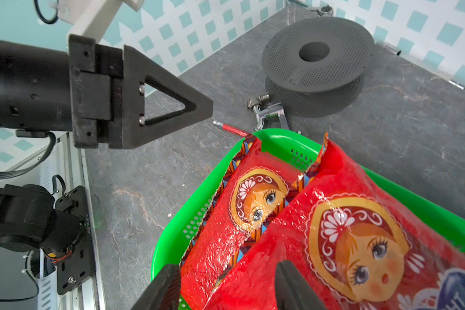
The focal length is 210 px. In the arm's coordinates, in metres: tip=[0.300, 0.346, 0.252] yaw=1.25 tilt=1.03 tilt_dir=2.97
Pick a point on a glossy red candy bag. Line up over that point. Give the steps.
Glossy red candy bag: pixel (259, 177)
Spot straight below the gripper: (252, 288)
Error right in the picture ≈ 0.010 m
Error up in the picture ≈ 0.103 m
Picture right, in the arm's axes = (cos(yaw), sin(yaw)) = (cos(1.25), sin(1.25)) = (0.315, 0.949)
Picture up, in the arm's axes = (-sin(yaw), cos(yaw)) = (-0.949, 0.315)
Move = error right · picture right + error up · picture up = 0.010 · (0.315, 0.949) + 0.103 · (-0.949, 0.315) = (-0.095, 0.042) m
New position = tip + move = (0.300, 0.346) + (-0.095, 0.042) = (0.205, 0.388) m
Length of the move = √((-0.095)² + 0.042²) = 0.104 m
Already lined up (within 0.02 m)? 0.104 ≥ 0.02, so no
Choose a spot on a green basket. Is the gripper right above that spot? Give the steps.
Green basket: pixel (285, 144)
Spot straight below the gripper: (252, 288)
Error right in the picture ≈ 0.049 m
Error up in the picture ≈ 0.174 m
Picture right, in the arm's axes = (cos(yaw), sin(yaw)) = (cos(1.25), sin(1.25)) = (0.315, 0.949)
Picture up, in the arm's axes = (-sin(yaw), cos(yaw)) = (-0.949, 0.315)
Move = error right · picture right + error up · picture up = 0.049 · (0.315, 0.949) + 0.174 · (-0.949, 0.315) = (-0.150, 0.101) m
New position = tip + move = (0.300, 0.346) + (-0.150, 0.101) = (0.150, 0.447) m
Length of the move = √((-0.150)² + 0.101²) = 0.181 m
Lined up (within 0.02 m)? 0.181 ≥ 0.02, so no
